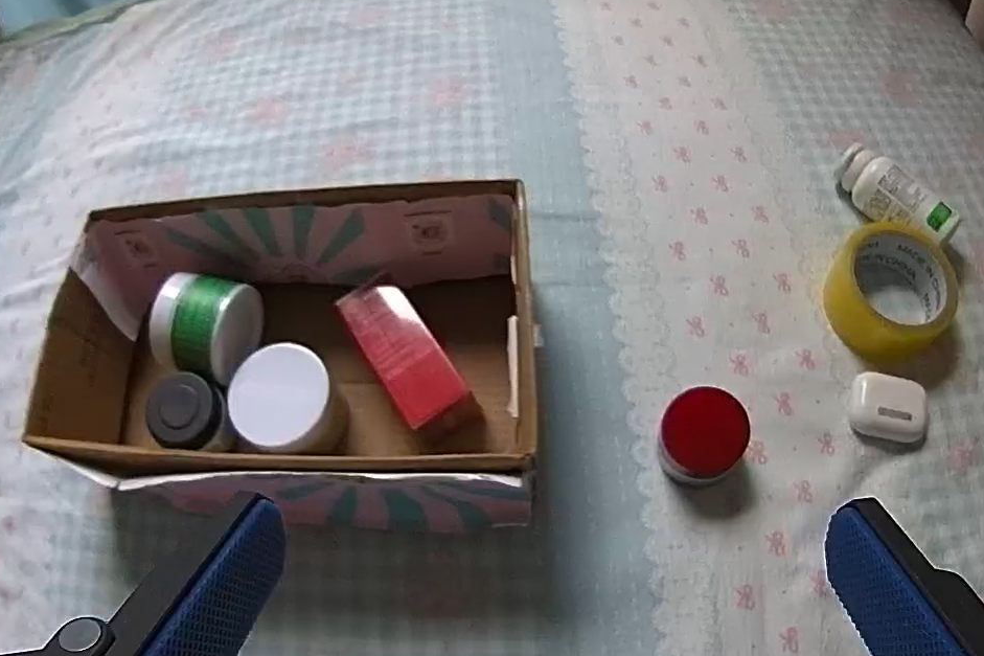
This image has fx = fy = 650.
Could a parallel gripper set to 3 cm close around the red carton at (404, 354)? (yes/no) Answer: no
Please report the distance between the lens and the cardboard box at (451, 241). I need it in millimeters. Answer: 407 mm
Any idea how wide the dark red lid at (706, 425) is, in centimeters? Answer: 5.2 cm
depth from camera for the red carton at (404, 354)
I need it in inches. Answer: 14.8 in
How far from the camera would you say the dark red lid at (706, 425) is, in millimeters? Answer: 363 mm
